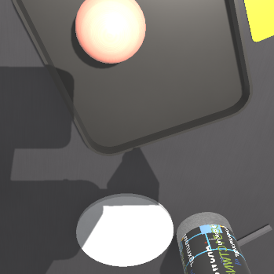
**Question:** How far is the bottle at pixel [217, 270] in front of your fingers, counting only the direction they point?
**Answer:** 0.096 m

**Question:** So if I just push forward from here, do I pass within 0.02 m of the ball at pixel [110, 26]? Yes or no?
**Answer:** no

**Question:** In the gripper's frame, where vertically is the bottle at pixel [217, 270] compared with the gripper's line of pointing?
**Answer:** 0.141 m down

**Question:** Does reaching the bottle at pixel [217, 270] mean moving the hand left or right?
**Answer:** right

**Question:** how far forward along the approach axis is the ball at pixel [110, 26] relative to the finger tips
**Answer:** 0.106 m

